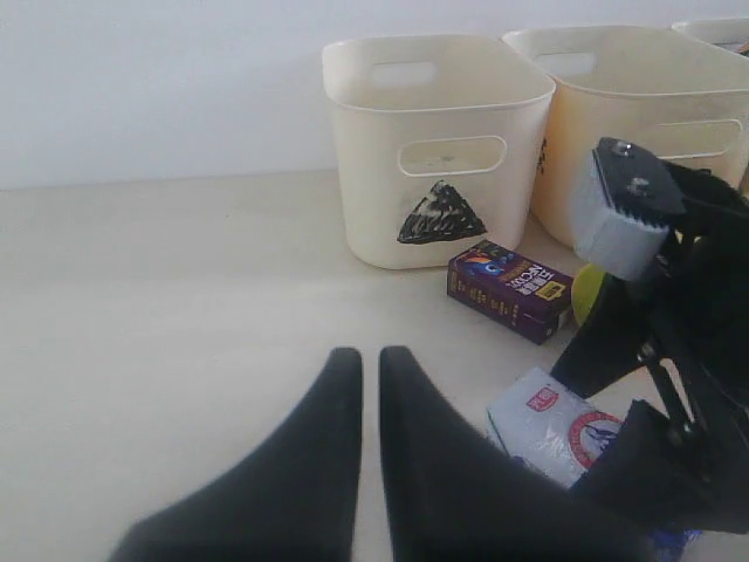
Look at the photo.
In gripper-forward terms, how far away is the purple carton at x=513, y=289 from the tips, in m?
0.266 m
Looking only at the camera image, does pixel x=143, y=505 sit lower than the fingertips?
yes
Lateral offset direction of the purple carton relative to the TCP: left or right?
right
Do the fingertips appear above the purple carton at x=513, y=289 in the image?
no
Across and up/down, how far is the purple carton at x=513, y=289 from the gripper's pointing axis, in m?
0.096 m to the right / 0.091 m down
